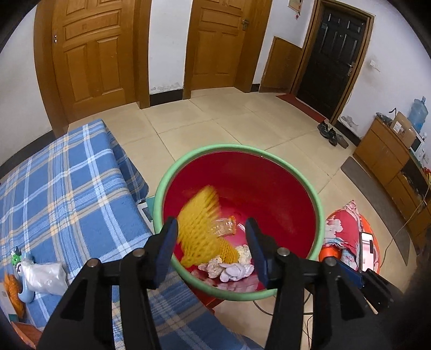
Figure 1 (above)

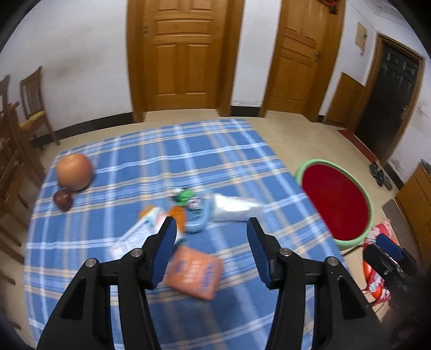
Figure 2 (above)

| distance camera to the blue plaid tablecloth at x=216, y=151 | 0.335 m. |
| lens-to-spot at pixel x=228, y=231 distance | 0.221 m. |
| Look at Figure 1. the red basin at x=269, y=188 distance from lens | 0.322 m. |
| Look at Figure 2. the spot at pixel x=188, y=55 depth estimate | 1.286 m. |
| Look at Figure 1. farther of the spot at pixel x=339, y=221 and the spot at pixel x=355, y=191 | The spot at pixel x=355, y=191. |
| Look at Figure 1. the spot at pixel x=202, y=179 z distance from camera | 0.305 m. |
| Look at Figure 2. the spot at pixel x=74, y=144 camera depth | 1.212 m. |
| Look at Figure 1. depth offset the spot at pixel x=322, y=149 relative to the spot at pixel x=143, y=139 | 0.269 m. |
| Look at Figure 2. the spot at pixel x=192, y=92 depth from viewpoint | 1.605 m. |
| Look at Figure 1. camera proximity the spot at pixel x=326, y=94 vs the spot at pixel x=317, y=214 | The spot at pixel x=317, y=214. |
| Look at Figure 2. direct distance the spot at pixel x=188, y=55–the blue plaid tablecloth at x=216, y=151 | 1.514 m. |
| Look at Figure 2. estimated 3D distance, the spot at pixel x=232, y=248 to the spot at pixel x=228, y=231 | 0.027 m. |
